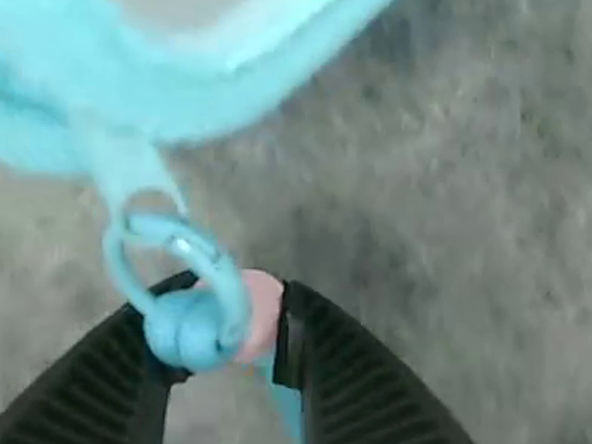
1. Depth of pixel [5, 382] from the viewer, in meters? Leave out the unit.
0.15
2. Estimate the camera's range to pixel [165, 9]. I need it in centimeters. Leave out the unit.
15
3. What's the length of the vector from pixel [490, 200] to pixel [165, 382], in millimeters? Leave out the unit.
97
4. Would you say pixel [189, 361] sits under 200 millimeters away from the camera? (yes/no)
yes
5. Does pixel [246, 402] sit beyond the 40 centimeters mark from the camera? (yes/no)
no
